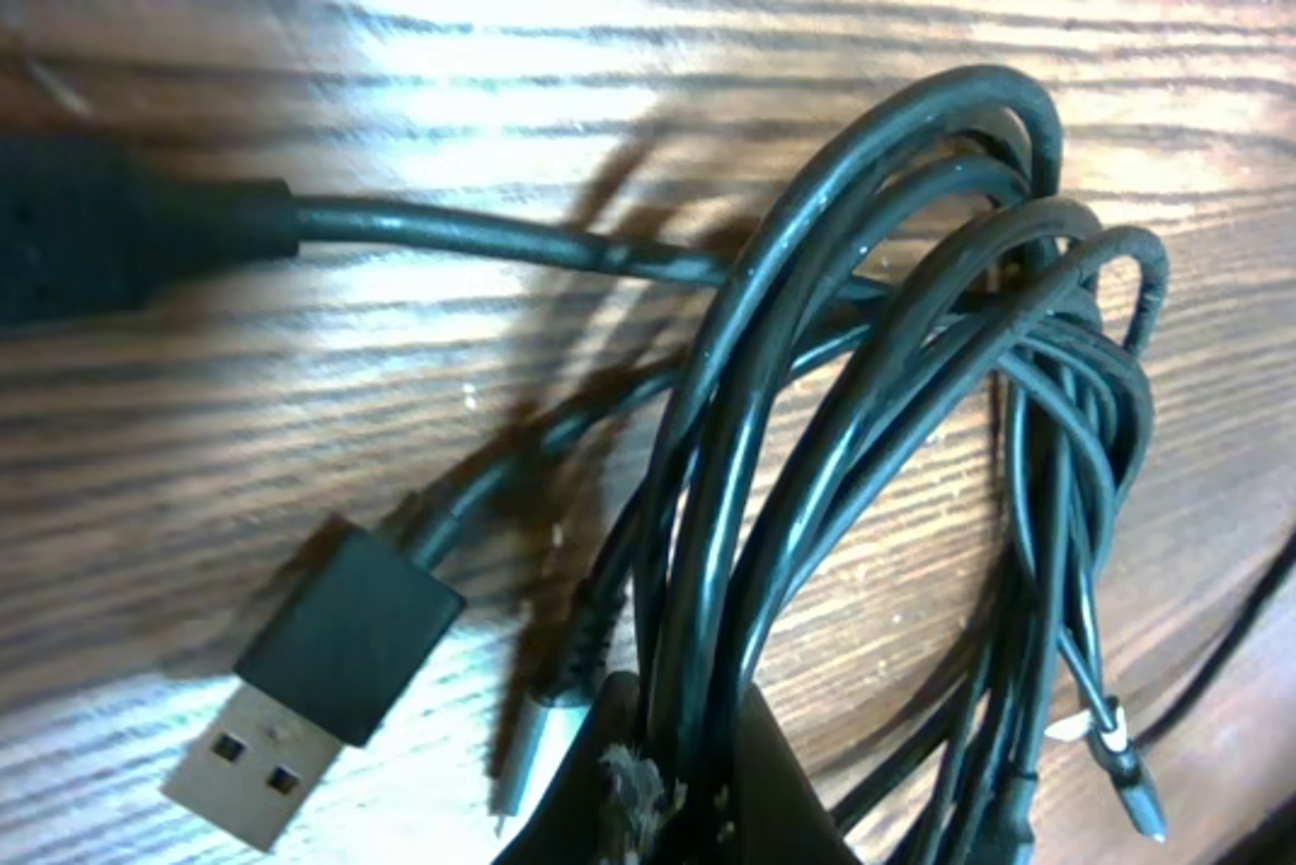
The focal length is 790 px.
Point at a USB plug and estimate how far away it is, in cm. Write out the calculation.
Location: (320, 667)
Opposite edges: (216, 825), (406, 556)
Span in the image = sqrt((406 - 216)**2 + (825 - 556)**2) = 329 px
Actual span ~ 3.3 cm
Distance from the camera = focal length * actual span / span in the image = 790 * 3.3 / 329 = 7.9 cm
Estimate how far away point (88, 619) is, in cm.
7.6
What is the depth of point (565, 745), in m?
0.11
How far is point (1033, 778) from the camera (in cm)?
15.4
